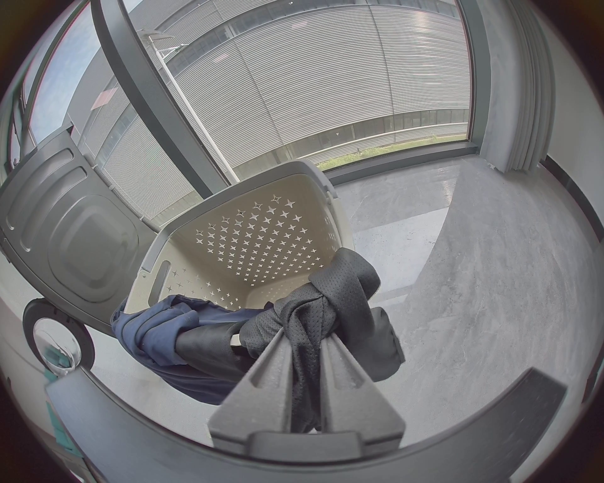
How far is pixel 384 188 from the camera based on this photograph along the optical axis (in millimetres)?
649

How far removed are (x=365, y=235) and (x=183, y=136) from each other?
821mm

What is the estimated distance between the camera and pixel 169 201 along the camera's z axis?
2.617 feet

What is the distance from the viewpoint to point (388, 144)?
2.297ft

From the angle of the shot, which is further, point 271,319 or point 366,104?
point 366,104

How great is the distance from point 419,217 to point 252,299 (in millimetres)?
628

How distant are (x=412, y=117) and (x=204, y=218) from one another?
970 mm

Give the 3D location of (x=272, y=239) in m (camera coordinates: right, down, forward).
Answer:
(-0.070, -0.005, 0.368)

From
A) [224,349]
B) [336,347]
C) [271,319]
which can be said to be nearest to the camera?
[336,347]

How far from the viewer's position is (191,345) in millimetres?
133

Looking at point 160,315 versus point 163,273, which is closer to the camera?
point 160,315

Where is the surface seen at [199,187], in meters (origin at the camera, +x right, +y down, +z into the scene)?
(-0.459, -0.238, 0.631)

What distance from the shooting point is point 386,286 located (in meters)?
0.41

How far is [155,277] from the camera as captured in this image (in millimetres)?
261

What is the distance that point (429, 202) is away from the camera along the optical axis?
522 millimetres

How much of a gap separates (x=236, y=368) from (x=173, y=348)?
0.09 meters

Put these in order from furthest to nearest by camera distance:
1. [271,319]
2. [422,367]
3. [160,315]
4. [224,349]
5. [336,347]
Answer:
[422,367]
[160,315]
[224,349]
[271,319]
[336,347]

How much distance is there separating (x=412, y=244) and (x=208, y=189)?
32.33 inches

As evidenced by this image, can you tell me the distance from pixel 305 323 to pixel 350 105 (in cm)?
82.7

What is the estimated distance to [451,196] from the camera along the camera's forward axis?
1.635 ft

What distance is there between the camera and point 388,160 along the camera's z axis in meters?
0.69

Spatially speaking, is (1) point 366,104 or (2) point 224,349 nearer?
(2) point 224,349

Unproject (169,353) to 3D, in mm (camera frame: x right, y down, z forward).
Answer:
(-154, 130, 130)
